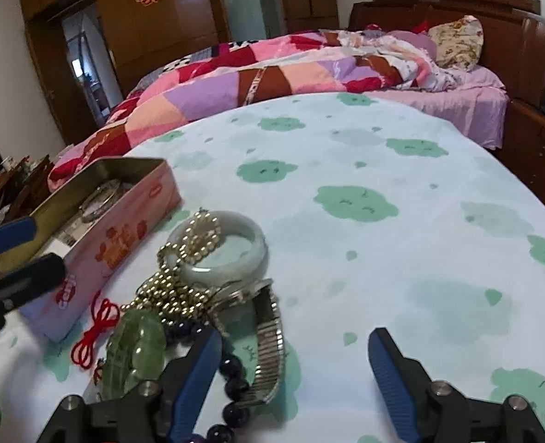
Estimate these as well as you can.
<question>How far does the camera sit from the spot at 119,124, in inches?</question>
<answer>35 inches</answer>
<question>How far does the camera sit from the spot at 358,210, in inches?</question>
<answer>9 inches</answer>
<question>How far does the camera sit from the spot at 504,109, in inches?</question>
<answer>36 inches</answer>
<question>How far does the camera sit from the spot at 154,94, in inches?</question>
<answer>39 inches</answer>
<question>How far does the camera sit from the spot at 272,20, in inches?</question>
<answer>113 inches</answer>
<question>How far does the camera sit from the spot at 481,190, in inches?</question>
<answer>8 inches</answer>
